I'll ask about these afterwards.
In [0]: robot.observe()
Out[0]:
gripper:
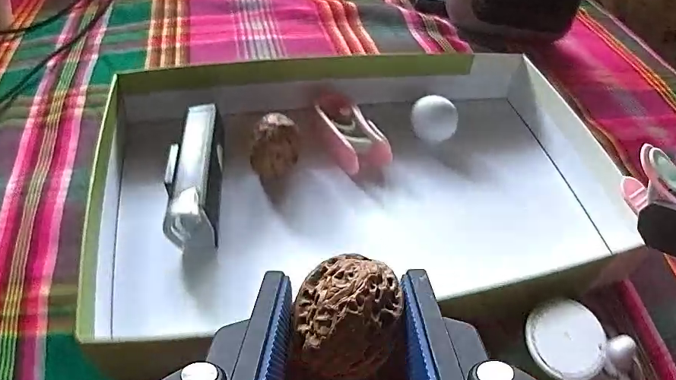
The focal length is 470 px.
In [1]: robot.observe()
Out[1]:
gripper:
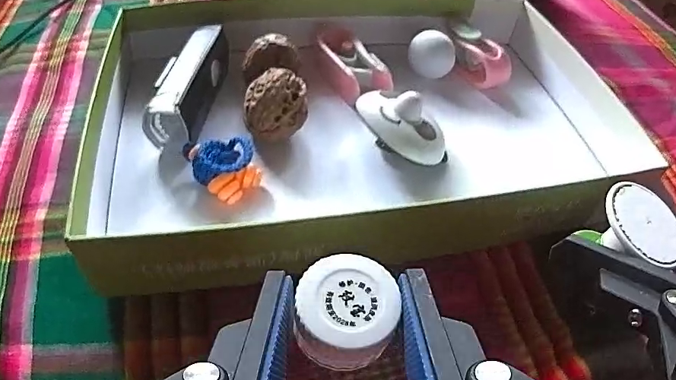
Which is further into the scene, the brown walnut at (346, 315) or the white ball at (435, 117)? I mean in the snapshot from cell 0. white ball
